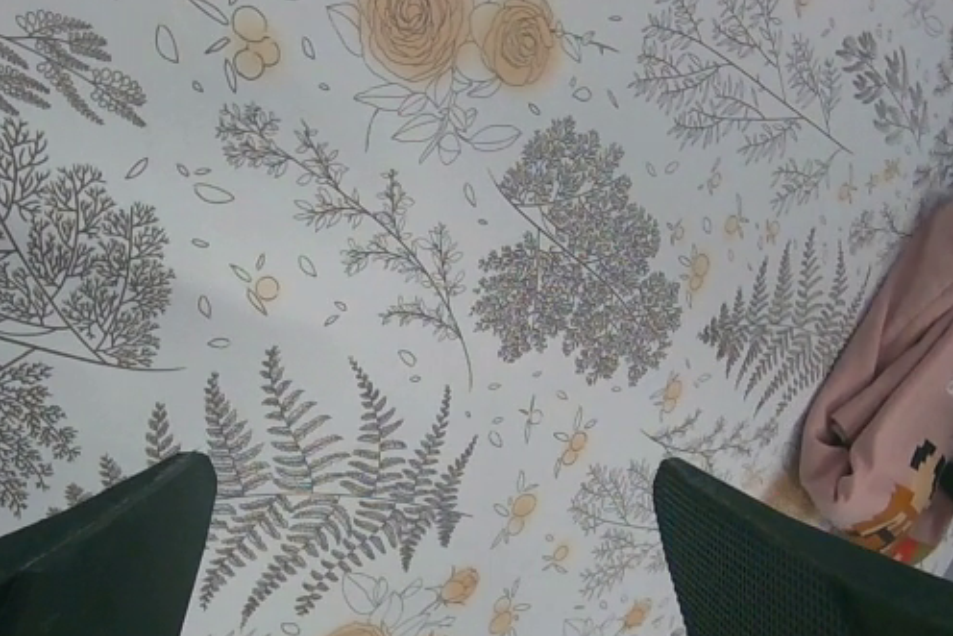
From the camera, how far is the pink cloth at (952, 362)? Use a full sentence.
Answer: Relative to the camera, the pink cloth sits at a depth of 44.3 centimeters.
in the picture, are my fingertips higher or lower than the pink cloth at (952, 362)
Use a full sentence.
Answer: The fingertips are lower in the picture.
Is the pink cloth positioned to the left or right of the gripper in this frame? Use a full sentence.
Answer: In the photo, the pink cloth is found to the right of the gripper.
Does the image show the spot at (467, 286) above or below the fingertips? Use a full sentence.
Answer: In the image, the spot at (467, 286) is above the fingertips.
